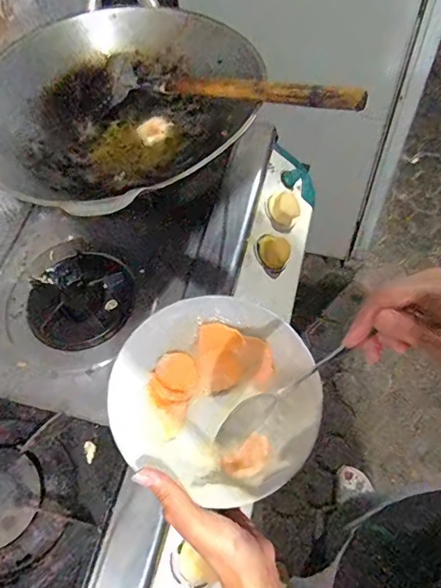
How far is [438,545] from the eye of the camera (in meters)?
0.409

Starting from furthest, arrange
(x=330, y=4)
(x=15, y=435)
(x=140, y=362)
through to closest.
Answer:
(x=330, y=4) → (x=15, y=435) → (x=140, y=362)

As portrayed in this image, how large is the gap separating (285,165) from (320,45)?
376mm

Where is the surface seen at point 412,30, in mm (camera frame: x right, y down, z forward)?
(390, -534, 927)

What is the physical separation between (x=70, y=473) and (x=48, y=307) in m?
0.215

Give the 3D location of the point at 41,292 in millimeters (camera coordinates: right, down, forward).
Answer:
(-240, -3, 611)

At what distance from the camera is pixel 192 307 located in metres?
0.401

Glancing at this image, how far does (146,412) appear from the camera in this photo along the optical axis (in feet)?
1.202

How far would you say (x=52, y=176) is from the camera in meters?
0.621

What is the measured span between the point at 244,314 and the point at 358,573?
0.264m

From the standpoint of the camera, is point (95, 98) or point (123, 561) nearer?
point (123, 561)

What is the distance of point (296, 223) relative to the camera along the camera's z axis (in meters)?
0.754

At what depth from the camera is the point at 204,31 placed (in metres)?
0.679

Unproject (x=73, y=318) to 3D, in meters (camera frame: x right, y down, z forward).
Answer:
(-0.192, 0.032, 0.594)

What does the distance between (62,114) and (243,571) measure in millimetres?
634

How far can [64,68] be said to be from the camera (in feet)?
2.229

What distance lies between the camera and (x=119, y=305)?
593 mm

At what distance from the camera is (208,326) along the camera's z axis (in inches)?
15.77

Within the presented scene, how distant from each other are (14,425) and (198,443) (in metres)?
0.270

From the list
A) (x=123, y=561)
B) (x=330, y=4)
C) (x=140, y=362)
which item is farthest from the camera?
(x=330, y=4)

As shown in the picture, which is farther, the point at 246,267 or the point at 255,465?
the point at 246,267

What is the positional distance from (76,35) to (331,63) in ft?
1.902

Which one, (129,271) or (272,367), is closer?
(272,367)
